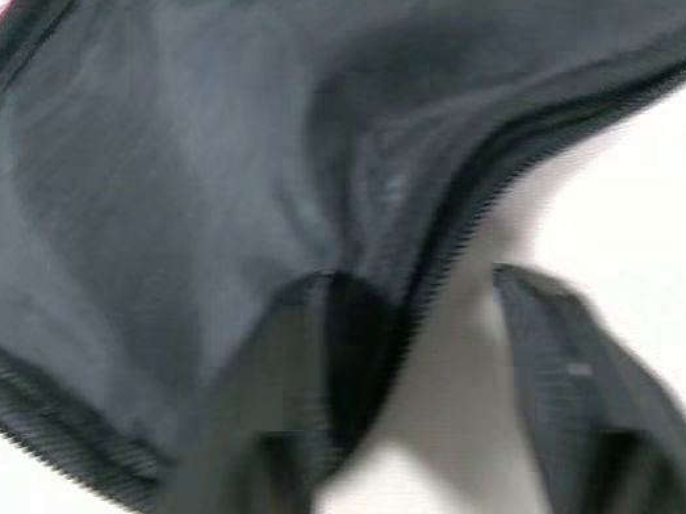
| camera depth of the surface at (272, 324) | 0.083 m |
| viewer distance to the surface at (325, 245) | 0.105 m |
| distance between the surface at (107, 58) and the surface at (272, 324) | 0.088 m |
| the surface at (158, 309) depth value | 0.111 m |
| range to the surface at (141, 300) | 0.111 m |
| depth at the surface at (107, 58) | 0.127 m |
